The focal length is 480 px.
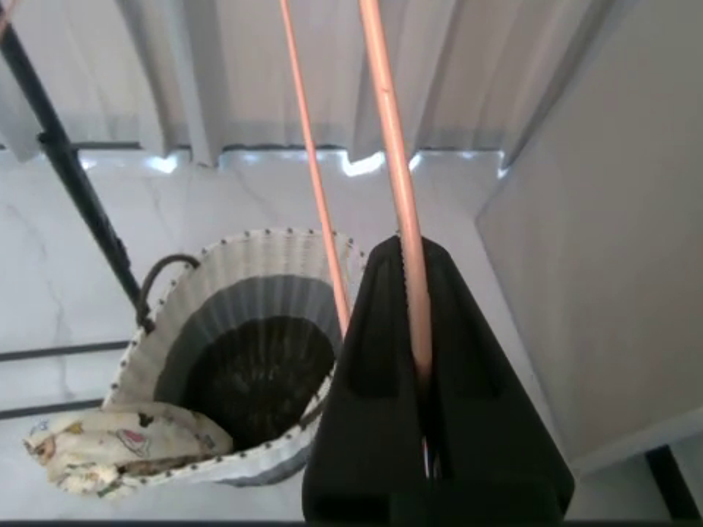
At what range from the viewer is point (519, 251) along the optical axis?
1.361 metres

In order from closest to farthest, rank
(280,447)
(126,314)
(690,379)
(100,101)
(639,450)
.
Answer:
(280,447) < (690,379) < (639,450) < (126,314) < (100,101)

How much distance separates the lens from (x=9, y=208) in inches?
54.59

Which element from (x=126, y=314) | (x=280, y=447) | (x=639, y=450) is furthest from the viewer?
(x=126, y=314)

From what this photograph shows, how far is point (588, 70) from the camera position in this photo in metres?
1.119

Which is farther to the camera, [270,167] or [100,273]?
[270,167]

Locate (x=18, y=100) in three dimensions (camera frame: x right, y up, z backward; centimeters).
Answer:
(-94.4, 46.3, -136.2)

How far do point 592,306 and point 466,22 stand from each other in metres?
0.833

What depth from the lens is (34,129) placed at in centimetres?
143.4

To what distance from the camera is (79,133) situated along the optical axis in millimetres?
1490

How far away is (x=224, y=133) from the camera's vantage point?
1516 mm

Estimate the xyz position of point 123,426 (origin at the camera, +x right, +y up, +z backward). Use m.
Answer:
(-0.322, -0.231, -0.677)

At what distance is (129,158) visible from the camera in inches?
60.28

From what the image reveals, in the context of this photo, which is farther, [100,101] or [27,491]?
[100,101]

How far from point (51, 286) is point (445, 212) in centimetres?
116.8

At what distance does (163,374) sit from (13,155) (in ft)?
3.545

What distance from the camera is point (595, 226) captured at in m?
1.088

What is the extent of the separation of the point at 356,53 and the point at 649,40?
71.7 cm

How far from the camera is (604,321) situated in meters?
1.057

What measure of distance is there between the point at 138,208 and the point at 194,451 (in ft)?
2.932

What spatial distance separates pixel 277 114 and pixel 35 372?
38.08 inches

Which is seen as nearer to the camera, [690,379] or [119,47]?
[690,379]

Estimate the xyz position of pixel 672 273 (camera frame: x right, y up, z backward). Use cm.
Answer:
(62.1, -1.9, -89.1)
